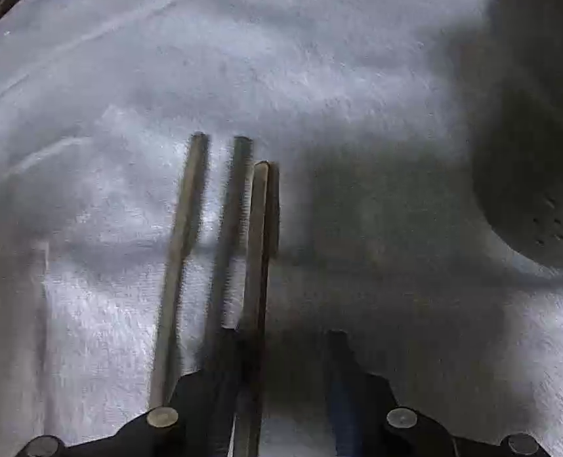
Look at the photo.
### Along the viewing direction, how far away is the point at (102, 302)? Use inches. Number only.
6

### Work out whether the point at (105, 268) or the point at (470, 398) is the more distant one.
point at (105, 268)

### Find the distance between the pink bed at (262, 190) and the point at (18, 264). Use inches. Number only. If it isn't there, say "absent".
absent

